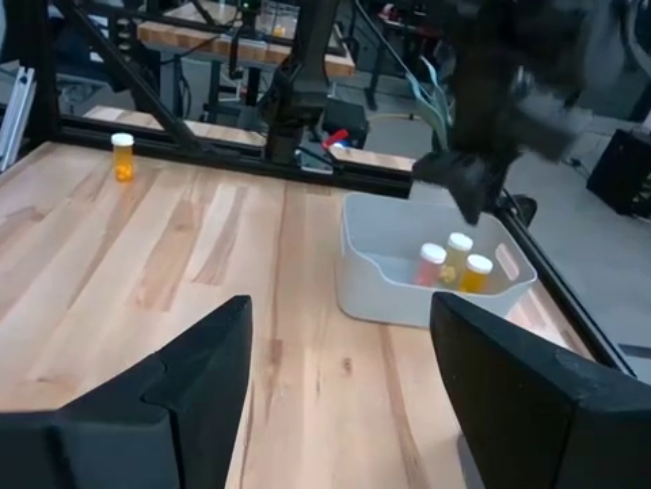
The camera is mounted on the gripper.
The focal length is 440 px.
Input: What is the distance between the camera and point (x=71, y=314)?
Output: 38.5 cm
Input: Tell me the distance between the camera and point (x=380, y=160).
Output: 82.4 cm
Input: How far is point (x=294, y=250) from where the picture was taken?
Output: 53.8 cm
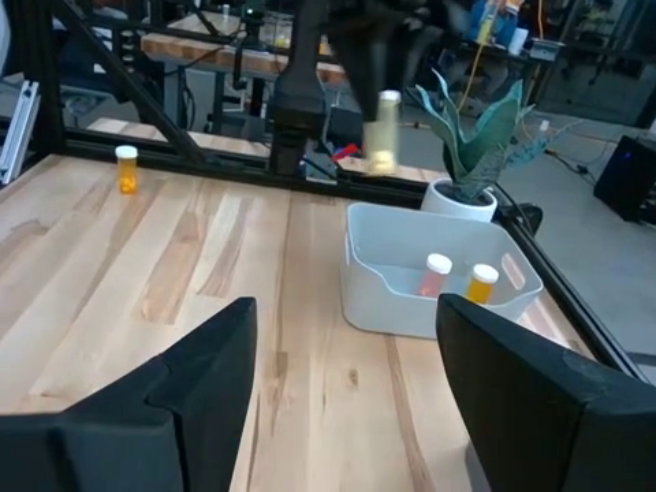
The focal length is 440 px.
Input: What is the distance between the camera and point (x=600, y=245)?
Output: 266.1 cm
Input: Tell me the distance between the camera and point (x=312, y=138).
Output: 68.4 cm
Input: How far is point (x=205, y=470) from where the picture was taken?
Output: 6.9 cm
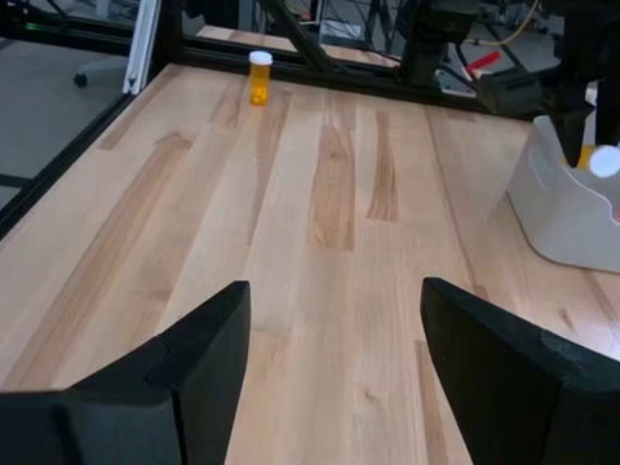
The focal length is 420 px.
Input: What is the distance between the camera and point (x=23, y=75)?
Output: 215.3 cm
Input: Tell me the distance between the camera and point (x=67, y=348).
Output: 25.9 cm
Input: How far is point (x=69, y=58) from where the picture was taken?
Output: 236.5 cm
